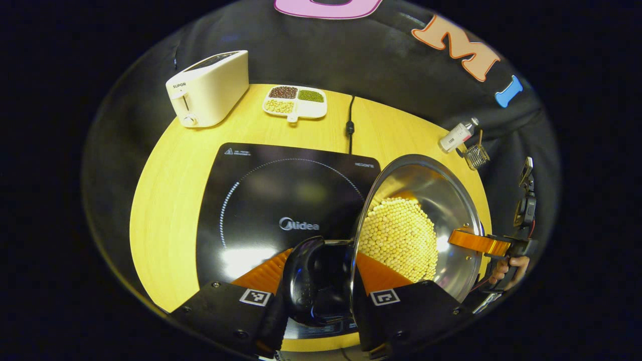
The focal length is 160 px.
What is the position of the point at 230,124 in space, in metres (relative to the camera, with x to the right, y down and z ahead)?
(-0.203, -0.149, 0.292)

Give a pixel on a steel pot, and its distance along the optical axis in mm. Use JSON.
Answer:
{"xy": [441, 200], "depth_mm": 208}

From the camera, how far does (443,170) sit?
7.28 inches

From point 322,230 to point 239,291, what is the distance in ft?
0.466

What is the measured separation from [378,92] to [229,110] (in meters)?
0.438

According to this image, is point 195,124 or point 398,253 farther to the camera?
point 195,124

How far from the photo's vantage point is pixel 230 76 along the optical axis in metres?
0.221

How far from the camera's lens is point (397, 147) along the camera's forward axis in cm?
37.1

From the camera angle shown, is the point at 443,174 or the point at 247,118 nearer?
the point at 443,174

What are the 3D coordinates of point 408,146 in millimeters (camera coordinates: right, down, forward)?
(236, -114, 384)

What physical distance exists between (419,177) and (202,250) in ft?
1.021

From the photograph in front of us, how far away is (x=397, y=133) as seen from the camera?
398 millimetres

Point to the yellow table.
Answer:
(165, 200)

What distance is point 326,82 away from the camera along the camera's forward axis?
398 millimetres

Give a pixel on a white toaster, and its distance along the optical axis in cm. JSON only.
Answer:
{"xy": [208, 90], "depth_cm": 18.3}

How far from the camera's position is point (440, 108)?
1.365ft

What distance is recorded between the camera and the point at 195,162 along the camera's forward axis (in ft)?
0.770

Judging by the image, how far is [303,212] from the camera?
0.653 ft

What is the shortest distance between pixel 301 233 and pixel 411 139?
421 mm

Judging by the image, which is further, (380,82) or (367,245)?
(380,82)

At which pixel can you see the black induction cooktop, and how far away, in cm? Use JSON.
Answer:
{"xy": [271, 200], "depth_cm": 19.8}
